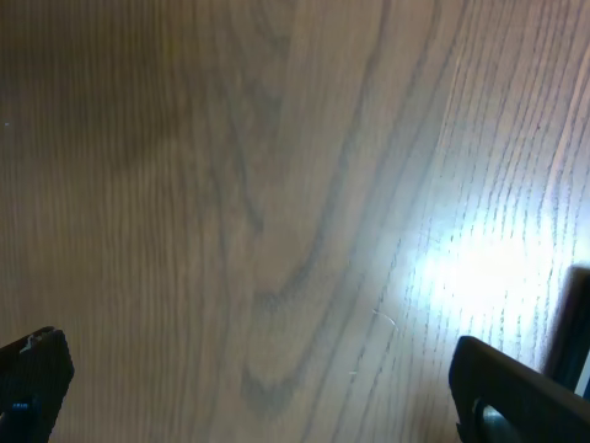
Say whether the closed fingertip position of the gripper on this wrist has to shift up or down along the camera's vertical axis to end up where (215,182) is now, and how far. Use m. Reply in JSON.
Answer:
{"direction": "up", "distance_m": 0.059}

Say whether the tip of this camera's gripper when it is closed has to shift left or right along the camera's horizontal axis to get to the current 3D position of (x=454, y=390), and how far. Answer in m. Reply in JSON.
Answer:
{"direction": "right", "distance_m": 0.047}

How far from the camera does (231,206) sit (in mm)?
250

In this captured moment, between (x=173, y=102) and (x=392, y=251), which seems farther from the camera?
(x=392, y=251)

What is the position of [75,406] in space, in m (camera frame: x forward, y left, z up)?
(0.276, 0.161, -0.136)

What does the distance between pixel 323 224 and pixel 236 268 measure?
63 millimetres

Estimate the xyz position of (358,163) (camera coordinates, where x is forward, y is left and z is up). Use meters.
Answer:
(0.248, -0.038, 0.036)

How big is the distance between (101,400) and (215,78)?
239mm

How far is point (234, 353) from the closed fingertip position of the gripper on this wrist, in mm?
189

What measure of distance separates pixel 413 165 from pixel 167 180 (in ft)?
0.50

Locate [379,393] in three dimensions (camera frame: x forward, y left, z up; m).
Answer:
(0.283, -0.058, -0.119)

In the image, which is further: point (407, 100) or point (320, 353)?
point (320, 353)

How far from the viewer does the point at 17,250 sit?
24.9 centimetres

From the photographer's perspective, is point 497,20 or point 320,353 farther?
point 320,353

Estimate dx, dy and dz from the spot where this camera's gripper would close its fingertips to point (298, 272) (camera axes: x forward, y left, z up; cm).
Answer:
(16.7, -1.1, 0.1)

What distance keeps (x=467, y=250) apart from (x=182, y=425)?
0.23 metres

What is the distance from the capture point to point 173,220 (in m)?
0.25

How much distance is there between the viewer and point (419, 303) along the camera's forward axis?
0.27 meters

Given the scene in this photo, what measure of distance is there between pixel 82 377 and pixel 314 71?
0.26 meters

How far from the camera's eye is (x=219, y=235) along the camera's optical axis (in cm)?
25.4

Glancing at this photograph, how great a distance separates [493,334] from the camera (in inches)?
10.89

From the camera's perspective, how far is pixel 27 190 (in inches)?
9.50

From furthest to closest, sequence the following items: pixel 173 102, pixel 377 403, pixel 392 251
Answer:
pixel 377 403
pixel 392 251
pixel 173 102

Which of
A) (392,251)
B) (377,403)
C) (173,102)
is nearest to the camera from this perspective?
(173,102)

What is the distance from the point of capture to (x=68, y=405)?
0.28 metres

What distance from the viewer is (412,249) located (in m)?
0.26

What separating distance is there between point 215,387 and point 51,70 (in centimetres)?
23.3
